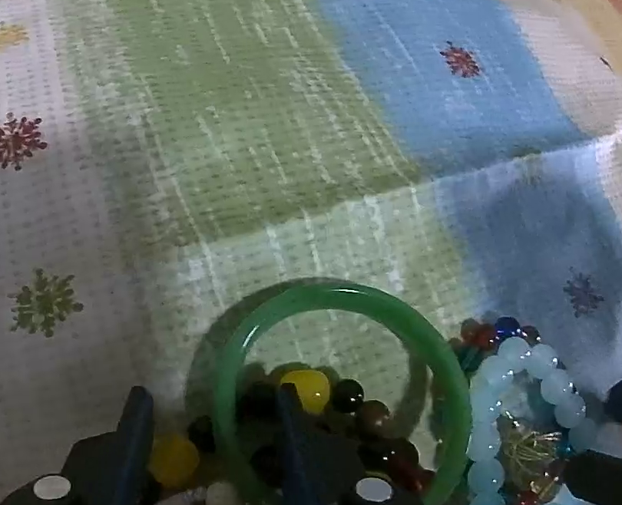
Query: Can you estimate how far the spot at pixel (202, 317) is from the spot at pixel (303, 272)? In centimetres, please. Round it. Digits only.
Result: 3
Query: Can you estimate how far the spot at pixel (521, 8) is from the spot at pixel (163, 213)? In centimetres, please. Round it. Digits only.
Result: 25
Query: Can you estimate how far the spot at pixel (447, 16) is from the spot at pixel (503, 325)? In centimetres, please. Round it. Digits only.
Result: 16
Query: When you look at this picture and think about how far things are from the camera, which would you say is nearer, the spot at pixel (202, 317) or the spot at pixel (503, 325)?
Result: spot at pixel (202, 317)
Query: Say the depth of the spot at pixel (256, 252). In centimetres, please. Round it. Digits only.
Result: 14
